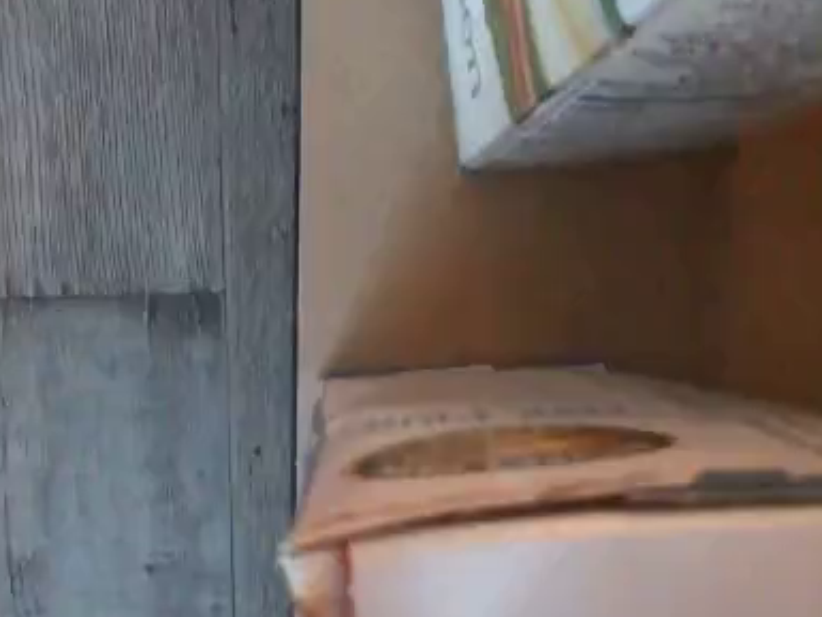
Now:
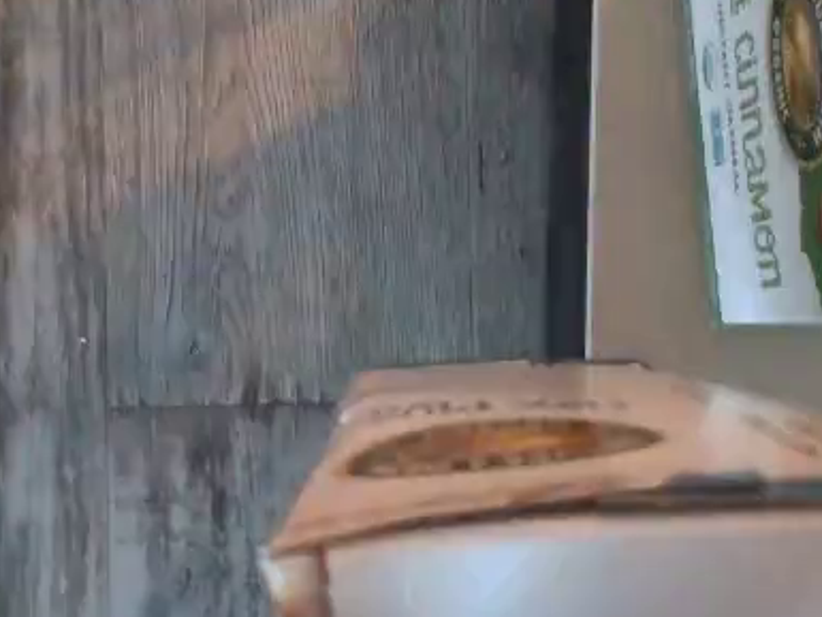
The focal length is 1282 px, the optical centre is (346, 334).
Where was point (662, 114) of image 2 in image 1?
out of view
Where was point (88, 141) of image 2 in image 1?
out of view
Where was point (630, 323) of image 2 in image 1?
[352, 171]
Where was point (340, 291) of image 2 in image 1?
[59, 159]
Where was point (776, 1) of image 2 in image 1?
out of view
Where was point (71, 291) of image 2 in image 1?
out of view
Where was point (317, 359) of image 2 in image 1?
[30, 243]
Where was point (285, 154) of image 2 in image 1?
out of view
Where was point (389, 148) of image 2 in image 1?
out of view
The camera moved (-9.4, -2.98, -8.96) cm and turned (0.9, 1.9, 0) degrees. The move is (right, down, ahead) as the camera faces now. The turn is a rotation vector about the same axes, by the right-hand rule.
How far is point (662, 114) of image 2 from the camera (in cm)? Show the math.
Same point in image 1: out of view, so can't triangulate
Estimated depth ≈ 38.6 cm
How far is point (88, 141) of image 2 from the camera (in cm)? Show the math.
Same point in image 1: out of view, so can't triangulate
Estimated depth ≈ 46.2 cm
